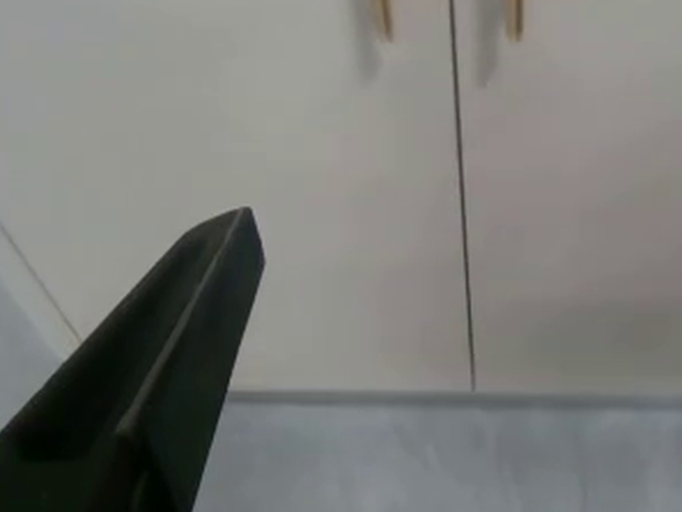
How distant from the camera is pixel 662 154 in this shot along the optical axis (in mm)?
519

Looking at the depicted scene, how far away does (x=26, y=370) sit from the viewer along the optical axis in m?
0.784

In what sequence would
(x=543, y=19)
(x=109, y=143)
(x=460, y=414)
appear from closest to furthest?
(x=543, y=19)
(x=109, y=143)
(x=460, y=414)

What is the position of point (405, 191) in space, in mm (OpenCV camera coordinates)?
(52, -51, 587)

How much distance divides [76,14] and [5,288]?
331 mm

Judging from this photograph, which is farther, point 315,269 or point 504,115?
point 315,269

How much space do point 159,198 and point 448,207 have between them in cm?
23.3

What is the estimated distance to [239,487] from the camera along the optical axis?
0.830 meters

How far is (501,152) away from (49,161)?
35.0 centimetres

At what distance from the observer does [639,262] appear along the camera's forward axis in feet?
1.972

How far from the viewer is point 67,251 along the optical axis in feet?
2.317

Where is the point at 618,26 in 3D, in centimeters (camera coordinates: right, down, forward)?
(17.7, -14.8, 45.6)

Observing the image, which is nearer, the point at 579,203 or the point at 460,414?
the point at 579,203

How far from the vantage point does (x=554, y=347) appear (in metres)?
0.707

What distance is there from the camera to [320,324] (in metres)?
0.727

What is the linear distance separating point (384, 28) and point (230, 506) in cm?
55.5

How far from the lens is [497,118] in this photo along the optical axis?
52.2 centimetres

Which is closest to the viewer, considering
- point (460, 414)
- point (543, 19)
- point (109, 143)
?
point (543, 19)

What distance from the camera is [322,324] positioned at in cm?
72.7

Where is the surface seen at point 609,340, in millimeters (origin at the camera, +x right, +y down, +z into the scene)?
(257, 81, 683)

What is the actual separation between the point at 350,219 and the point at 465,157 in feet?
0.374

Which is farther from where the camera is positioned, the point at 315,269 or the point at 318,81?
the point at 315,269

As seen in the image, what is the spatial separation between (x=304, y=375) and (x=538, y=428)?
0.873ft
